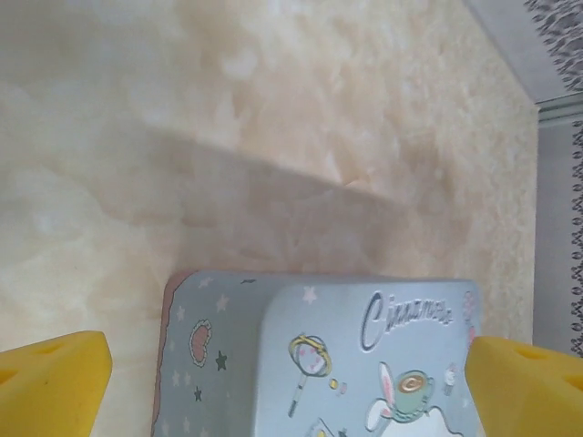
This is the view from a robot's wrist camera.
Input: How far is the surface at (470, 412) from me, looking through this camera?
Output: 8.3 in
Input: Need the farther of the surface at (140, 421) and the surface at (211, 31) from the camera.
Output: the surface at (211, 31)
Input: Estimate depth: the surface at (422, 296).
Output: 6.7 in
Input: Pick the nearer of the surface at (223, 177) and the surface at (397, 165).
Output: the surface at (223, 177)
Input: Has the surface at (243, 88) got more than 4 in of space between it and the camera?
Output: yes
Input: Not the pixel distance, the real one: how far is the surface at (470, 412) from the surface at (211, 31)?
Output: 10.2 in
